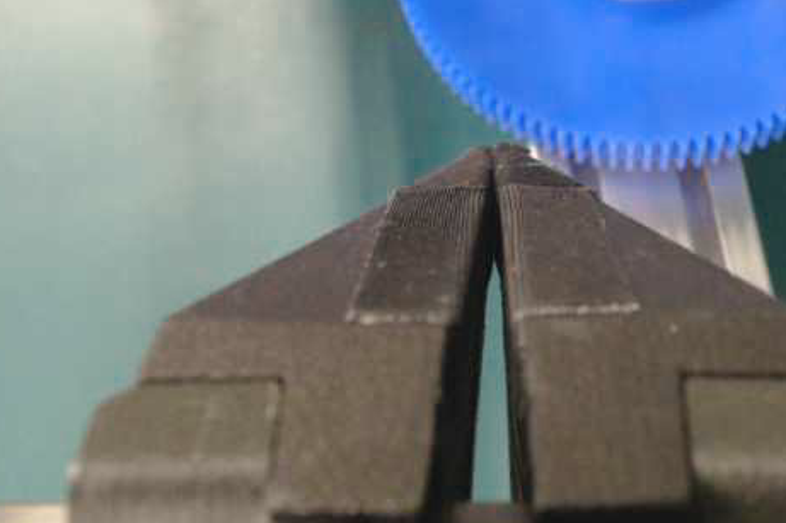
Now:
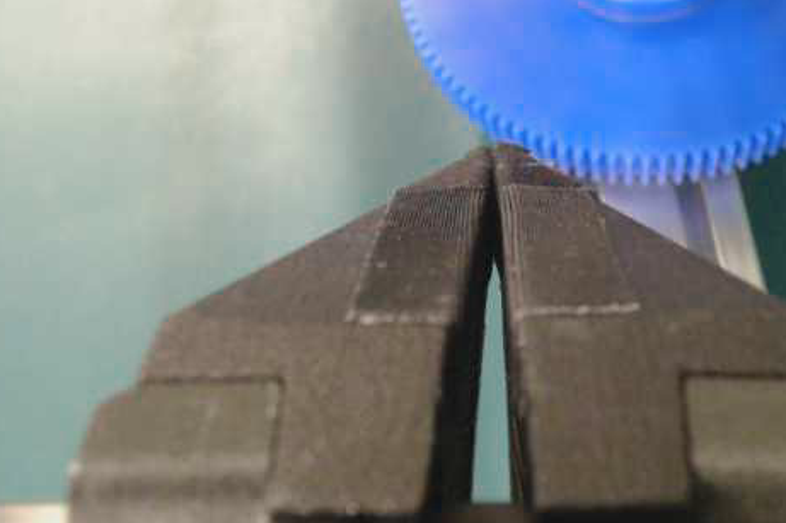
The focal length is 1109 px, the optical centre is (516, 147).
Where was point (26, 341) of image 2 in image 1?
[13, 324]
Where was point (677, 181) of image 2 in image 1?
[680, 167]
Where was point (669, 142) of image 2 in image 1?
[670, 129]
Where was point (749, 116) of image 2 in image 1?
[754, 102]
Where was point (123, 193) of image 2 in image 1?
[109, 171]
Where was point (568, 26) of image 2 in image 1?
[567, 5]
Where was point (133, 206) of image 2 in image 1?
[120, 185]
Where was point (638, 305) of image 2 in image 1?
on the gripper
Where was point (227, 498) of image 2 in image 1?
on the gripper
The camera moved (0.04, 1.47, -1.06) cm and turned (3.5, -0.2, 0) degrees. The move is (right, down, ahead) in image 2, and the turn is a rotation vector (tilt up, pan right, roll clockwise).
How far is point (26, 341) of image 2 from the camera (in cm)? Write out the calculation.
Same point in image 1: (13, 324)
Lens distortion: small
With the camera's turn undone = (13, 324) rotated by (-3.5, 0.2, 0) degrees = (12, 394)
Parallax in y = 394 - 341 = 53 px
Pixels from centre = 394 - 147 = 247 px
Depth = (focal length · move down - pixels from centre · move ahead) / parallax = (1109 · 1.47 - 247 · (-1.06)) / 53 = (1630.23 - (-261.82)) / 53 = 1892.05 / 53 = 35.7 cm
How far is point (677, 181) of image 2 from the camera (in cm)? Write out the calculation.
Same point in image 1: (680, 167)
Lens distortion: small
With the camera's turn undone = (680, 167) rotated by (-3.5, 0.2, 0) degrees = (684, 235)
Parallax in y = 235 - 181 = 54 px
Pixels from centre = 235 - 147 = 88 px
Depth = (focal length · move down - pixels from centre · move ahead) / parallax = (1109 · 1.47 - 88 · (-1.06)) / 54 = (1630.23 - (-93.28)) / 54 = 1723.51 / 54 = 31.9 cm
